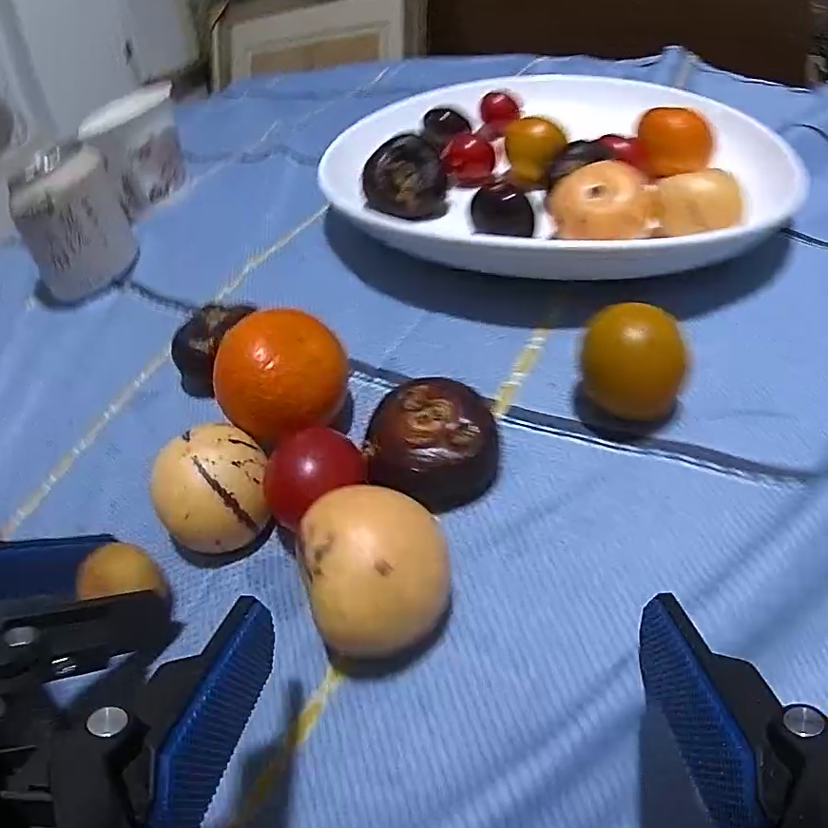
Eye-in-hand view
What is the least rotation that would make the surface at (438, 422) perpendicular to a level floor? About 86 deg.
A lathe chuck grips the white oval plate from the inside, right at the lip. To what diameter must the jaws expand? About 24 cm.
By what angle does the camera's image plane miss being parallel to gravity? About 46 deg.
